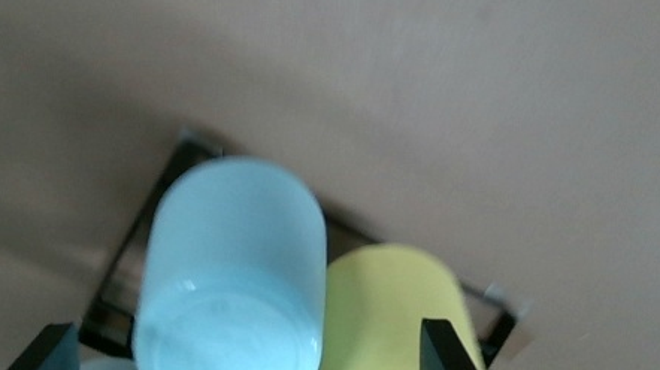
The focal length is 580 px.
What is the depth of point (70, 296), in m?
0.333
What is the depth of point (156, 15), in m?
0.310
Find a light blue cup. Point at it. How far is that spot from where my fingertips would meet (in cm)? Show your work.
Where the fingertips would meet: pixel (252, 332), depth ~ 16.4 cm
Light blue cup: pixel (233, 311), depth ~ 18.1 cm
Forward = object depth - fingertip depth = 18.1 - 16.4 = 1.7 cm
Right of the fingertips ~ -0.7 cm
Down from the fingertips ~ 0.0 cm
Total distance = sqrt(forward**2 + right**2 + down**2) = sqrt(1.7**2 + (-0.7)**2 + 0.0**2) = 1.8 cm
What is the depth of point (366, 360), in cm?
19.5
